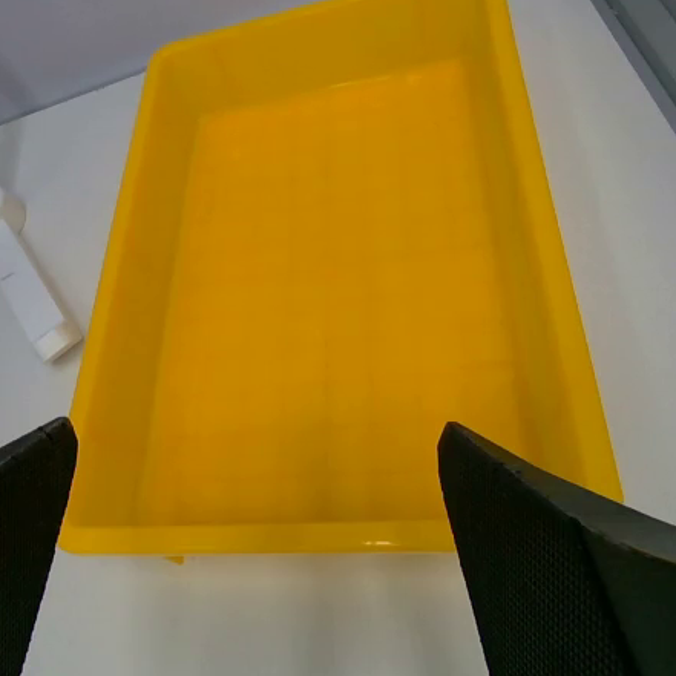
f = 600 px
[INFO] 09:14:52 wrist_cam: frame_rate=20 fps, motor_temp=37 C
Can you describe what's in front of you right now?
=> A yellow rectangular tray with nothing in it sits on a white surface. A slim white object lies to its left, partly cut off by the edge of the view. Two dark gripper fingers reach in from the lower corners.
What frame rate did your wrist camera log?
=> The wrist camera logged a frame rate of 20 fps.
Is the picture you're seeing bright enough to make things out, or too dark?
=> Bright enough
The empty yellow tray at (341, 284) sideways from the fingers: how far?
=> right by 48 mm
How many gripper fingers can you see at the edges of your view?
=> Two
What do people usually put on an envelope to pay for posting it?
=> A postage stamp
